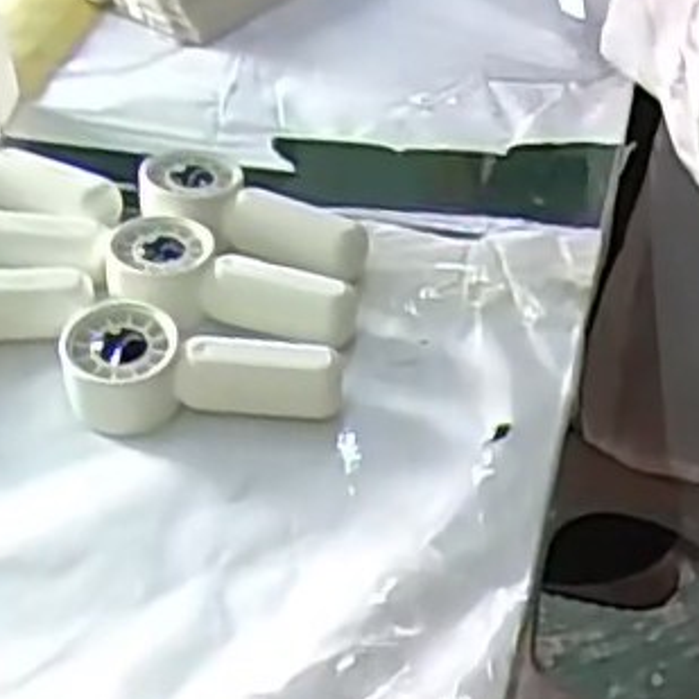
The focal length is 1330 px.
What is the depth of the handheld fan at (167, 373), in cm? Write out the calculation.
Edge pixels: (60, 368), (341, 368)
Real size ≈ 11.5 cm
Size in the image = 341 − 60 = 281 px
Distance = focal length × real size ÷ size in the image = 1330 × 11.5 ÷ 281 = 54.4 cm
